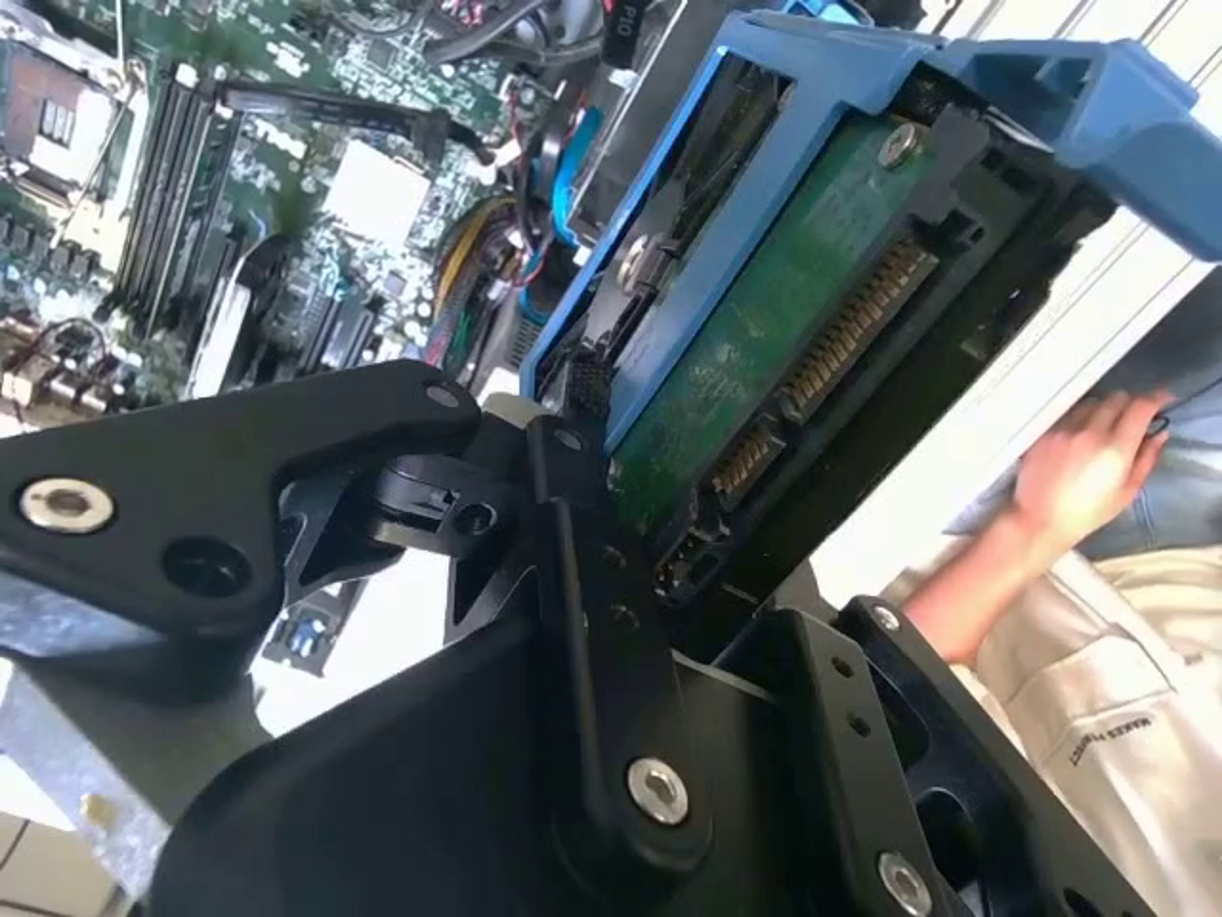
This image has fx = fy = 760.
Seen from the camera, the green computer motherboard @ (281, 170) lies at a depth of 0.40 m.
